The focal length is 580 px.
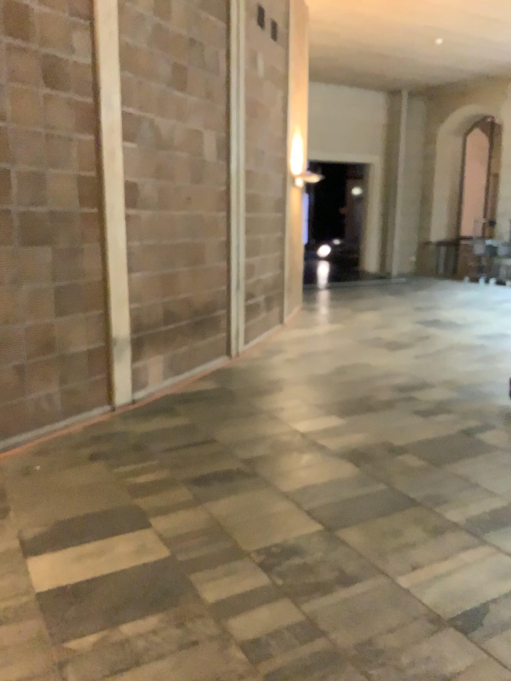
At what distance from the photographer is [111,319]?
14.7 feet

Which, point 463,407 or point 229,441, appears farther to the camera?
point 463,407

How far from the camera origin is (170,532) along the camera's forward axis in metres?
2.83

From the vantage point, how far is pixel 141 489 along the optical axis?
10.7 ft

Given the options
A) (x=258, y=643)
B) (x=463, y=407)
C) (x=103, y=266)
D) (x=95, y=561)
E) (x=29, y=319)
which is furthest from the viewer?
(x=463, y=407)

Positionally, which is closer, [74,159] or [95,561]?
[95,561]

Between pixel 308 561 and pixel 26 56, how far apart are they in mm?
3404

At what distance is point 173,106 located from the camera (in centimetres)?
482

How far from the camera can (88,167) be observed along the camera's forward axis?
4.12 m

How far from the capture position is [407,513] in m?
3.02

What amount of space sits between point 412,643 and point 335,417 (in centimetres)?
243

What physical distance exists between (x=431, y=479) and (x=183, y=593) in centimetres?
172

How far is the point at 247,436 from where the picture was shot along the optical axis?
4.10 meters

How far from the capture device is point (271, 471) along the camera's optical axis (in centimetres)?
354

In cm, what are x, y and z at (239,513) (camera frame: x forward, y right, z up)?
(302, -9, -92)

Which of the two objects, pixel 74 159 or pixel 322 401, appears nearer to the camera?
pixel 74 159

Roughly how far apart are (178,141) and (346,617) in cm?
399

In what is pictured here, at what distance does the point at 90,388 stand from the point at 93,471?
1004mm

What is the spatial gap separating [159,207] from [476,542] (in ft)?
11.4

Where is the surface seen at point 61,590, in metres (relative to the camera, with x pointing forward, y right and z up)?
(2.38, -0.81, -1.04)

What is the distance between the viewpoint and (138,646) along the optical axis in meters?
2.08

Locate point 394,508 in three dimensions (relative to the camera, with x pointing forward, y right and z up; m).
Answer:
(3.07, 0.73, -0.91)

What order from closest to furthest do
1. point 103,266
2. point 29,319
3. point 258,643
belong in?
point 258,643, point 29,319, point 103,266
